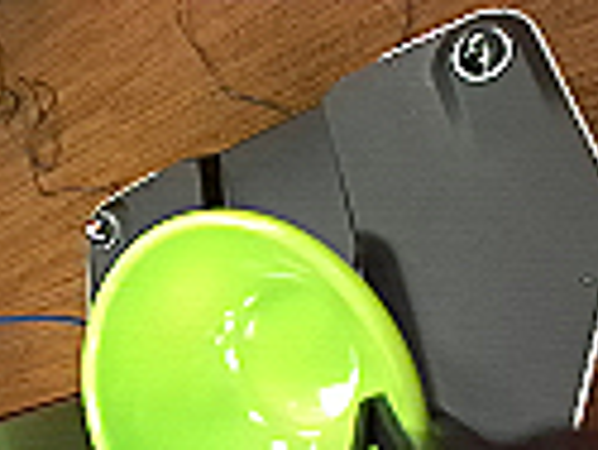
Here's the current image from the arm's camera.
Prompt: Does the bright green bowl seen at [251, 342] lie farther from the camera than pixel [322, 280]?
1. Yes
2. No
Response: 1. Yes

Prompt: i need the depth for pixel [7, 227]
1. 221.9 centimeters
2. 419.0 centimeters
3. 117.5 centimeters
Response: 3. 117.5 centimeters

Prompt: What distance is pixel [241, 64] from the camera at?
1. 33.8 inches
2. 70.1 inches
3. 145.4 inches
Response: 1. 33.8 inches

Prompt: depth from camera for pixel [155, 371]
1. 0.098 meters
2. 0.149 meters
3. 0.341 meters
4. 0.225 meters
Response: 2. 0.149 meters

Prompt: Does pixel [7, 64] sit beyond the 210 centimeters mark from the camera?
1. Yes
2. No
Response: 2. No

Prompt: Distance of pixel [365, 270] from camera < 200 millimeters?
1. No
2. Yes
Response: 1. No

